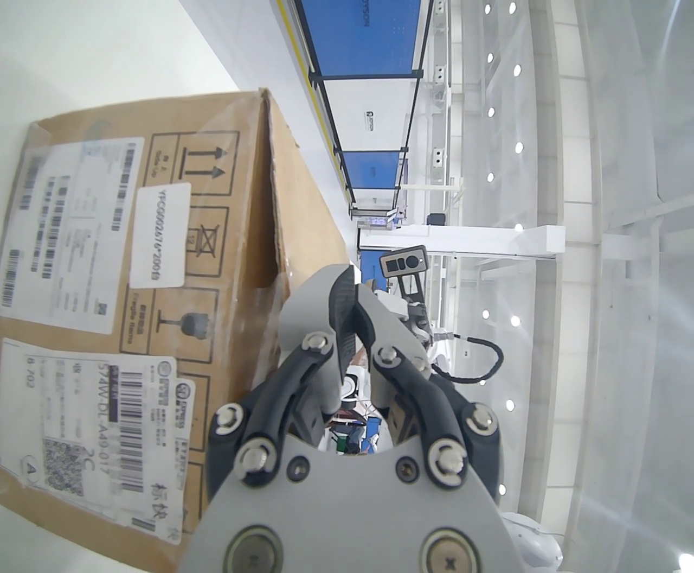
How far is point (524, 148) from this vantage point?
16.170 ft

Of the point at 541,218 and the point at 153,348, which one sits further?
the point at 541,218

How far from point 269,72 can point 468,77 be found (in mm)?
6003

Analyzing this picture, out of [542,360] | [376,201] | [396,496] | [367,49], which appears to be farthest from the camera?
[376,201]

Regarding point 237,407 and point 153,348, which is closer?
point 237,407

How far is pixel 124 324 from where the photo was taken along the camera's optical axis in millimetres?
113

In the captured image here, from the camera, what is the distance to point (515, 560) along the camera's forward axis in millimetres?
44

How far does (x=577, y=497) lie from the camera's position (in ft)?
12.917

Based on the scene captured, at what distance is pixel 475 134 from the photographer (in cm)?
586.0

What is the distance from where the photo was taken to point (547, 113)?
14.910 ft

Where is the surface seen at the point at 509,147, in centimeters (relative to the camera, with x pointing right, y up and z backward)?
(328.0, 294.1, -530.2)

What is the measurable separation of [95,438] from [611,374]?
552.5 cm

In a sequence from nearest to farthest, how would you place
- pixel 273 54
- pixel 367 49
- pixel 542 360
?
pixel 273 54 → pixel 367 49 → pixel 542 360

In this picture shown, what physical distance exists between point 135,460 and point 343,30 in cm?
300.7

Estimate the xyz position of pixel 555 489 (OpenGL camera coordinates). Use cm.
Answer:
(346.8, -350.1, -409.6)

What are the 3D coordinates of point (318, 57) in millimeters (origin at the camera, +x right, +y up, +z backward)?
(-338, 2187, -2367)

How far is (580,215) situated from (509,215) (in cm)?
132.1

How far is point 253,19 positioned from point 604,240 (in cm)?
540.5

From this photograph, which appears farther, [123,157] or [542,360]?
[542,360]

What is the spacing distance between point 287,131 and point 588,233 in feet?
18.660

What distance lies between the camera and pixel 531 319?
4.870m

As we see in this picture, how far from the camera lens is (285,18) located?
6.227ft

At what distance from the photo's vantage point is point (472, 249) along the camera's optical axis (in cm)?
499.6
